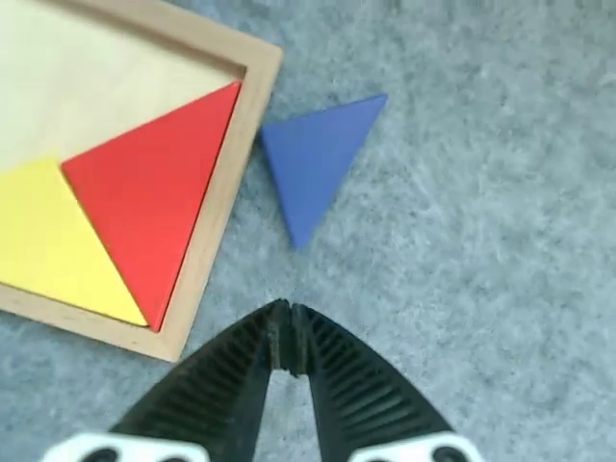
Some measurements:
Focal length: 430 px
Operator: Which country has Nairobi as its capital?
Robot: Kenya
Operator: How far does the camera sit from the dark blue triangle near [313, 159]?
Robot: 15.7 centimetres
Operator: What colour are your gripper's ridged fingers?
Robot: My gripper's ridged fingers are black.
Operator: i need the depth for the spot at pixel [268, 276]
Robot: 16.8 centimetres
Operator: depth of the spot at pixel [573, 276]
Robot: 17.5 centimetres
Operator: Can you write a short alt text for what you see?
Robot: A wooden tray holds colourful puzzle pieces, with one more piece lying just outside it on a mottled surface.
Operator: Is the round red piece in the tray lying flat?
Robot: The red piece is a triangle, not round.
